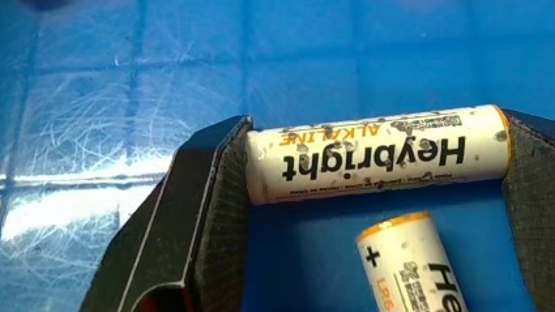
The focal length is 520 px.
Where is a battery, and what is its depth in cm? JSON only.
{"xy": [443, 145], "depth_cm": 9.4}
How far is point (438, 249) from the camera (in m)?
0.087
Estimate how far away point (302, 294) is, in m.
0.095
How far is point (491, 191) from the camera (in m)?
0.102
